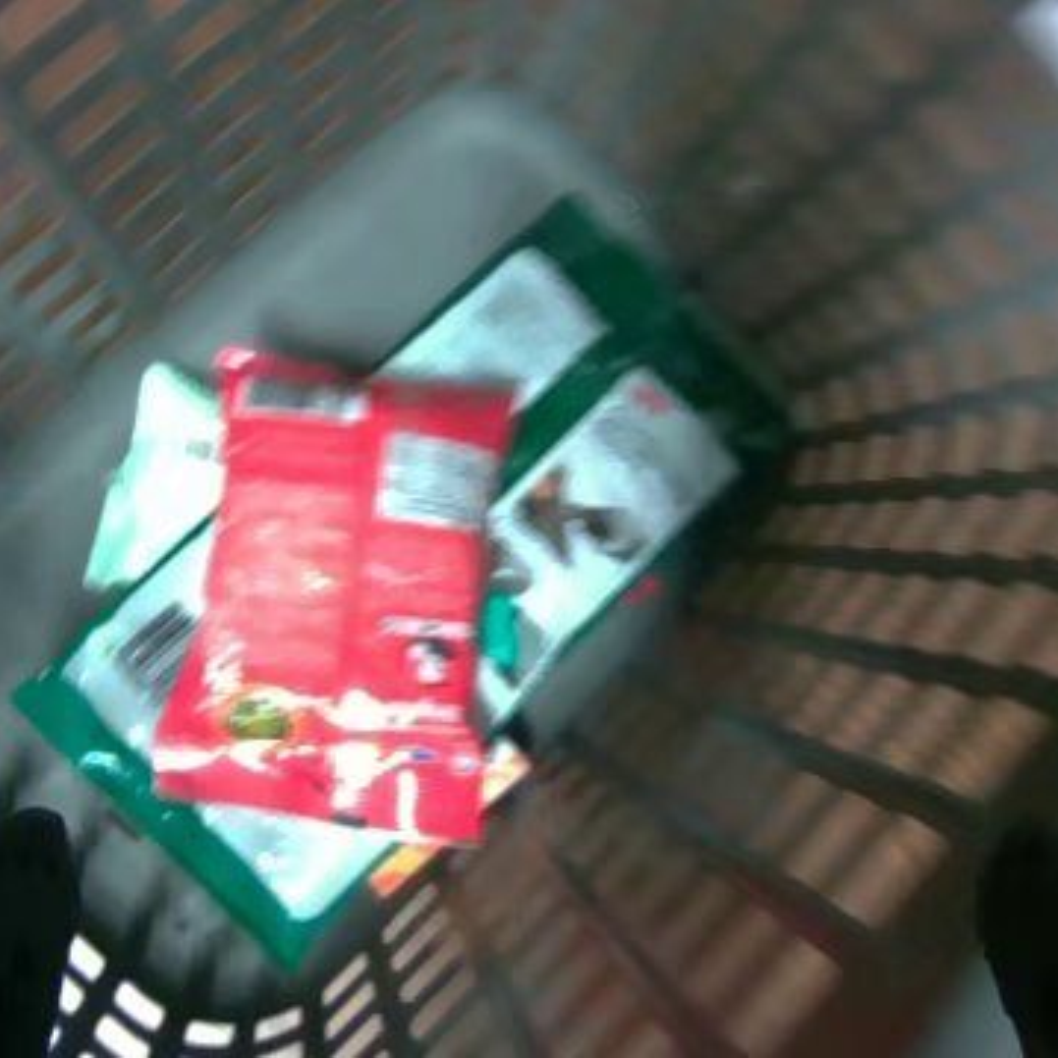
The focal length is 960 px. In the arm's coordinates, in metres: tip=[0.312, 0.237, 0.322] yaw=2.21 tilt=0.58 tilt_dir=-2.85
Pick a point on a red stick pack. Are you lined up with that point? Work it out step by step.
Red stick pack: at (313, 723)
Going straight down, the gripper lands at: (366, 685)
Error right in the image ≈ -0.017 m
Error up in the image ≈ -0.013 m
Image right, in the arm's axes = (cos(yaw), sin(yaw)) = (cos(2.21), sin(2.21)) = (-0.597, 0.803)
Image up, in the arm's axes = (-sin(yaw), cos(yaw)) = (-0.803, -0.597)
Move = error right × image right + error up × image up = -0.017 × (-0.597, 0.803) + (-0.013) × (-0.803, -0.597) = (0.021, -0.006) m
Target = tip + move = (0.312, 0.237) + (0.021, -0.006) = (0.333, 0.231) m
Distance to move = √(0.021² + (-0.006)²) = 0.022 m
Lined up (within 0.02 m)? 0.022 ≥ 0.02, so no
